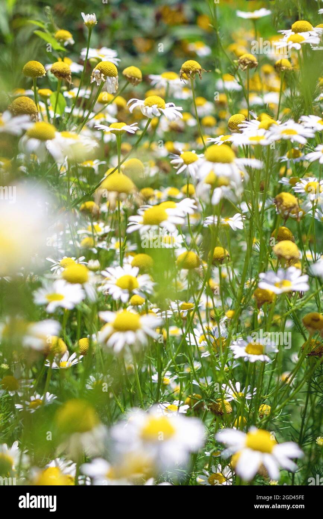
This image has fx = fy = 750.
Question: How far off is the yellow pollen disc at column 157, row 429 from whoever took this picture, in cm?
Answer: ~18.3 centimetres.

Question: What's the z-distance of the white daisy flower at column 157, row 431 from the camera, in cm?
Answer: ~18.2 centimetres.

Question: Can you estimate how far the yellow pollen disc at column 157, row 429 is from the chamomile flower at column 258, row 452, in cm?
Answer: ~2.9 centimetres.

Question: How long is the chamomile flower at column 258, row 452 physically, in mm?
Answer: ~22 millimetres.

